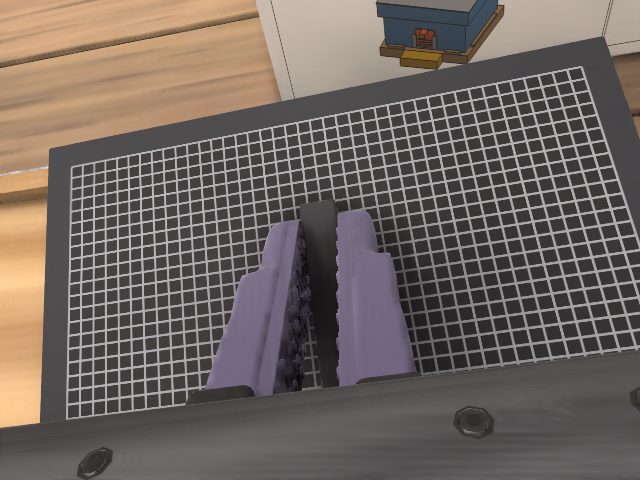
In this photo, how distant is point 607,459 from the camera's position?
49 millimetres

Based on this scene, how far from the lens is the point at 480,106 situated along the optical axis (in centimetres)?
16.3

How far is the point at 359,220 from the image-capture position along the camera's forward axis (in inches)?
5.43

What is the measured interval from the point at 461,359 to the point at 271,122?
0.108m

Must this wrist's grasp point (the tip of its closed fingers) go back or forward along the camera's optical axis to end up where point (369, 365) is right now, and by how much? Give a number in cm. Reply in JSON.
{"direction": "back", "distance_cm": 6.8}

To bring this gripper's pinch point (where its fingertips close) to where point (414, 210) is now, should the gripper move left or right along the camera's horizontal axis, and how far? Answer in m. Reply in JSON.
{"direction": "right", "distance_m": 0.031}

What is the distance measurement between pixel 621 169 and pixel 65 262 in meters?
0.200

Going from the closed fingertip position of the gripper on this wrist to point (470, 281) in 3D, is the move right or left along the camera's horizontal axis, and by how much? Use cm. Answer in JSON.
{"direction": "right", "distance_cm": 4.8}

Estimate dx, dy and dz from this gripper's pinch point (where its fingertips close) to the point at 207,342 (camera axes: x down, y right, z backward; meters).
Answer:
(0.035, -0.040, -0.005)

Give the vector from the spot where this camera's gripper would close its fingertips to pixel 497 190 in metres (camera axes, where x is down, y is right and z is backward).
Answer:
(-0.018, 0.059, -0.002)

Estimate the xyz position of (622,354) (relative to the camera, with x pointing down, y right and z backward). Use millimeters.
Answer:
(15, 40, -61)

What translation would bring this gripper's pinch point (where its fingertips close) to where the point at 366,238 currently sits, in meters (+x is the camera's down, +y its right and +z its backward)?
(-0.001, 0.012, 0.024)

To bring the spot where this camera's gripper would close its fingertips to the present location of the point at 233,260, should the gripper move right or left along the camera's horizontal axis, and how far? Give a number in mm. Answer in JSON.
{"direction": "left", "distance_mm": 32}

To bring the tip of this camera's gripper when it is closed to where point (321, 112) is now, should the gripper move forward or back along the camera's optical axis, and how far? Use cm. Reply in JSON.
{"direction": "forward", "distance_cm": 2.0}

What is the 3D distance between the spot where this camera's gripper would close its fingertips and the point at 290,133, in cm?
4.7

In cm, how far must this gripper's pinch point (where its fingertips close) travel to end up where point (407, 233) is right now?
2.9

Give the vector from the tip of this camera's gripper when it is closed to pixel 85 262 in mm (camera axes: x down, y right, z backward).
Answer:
(8, -90, -20)

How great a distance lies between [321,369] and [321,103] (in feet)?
0.321

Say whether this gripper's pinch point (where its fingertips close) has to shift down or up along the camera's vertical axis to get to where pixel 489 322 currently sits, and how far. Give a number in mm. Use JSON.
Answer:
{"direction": "down", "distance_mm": 25}

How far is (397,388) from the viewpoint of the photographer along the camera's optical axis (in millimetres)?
63
